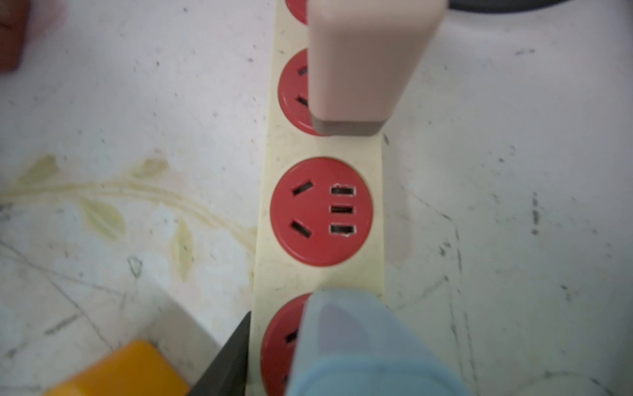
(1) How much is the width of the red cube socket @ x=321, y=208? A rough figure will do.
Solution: 4 centimetres
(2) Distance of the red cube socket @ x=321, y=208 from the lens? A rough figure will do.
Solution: 8 centimetres
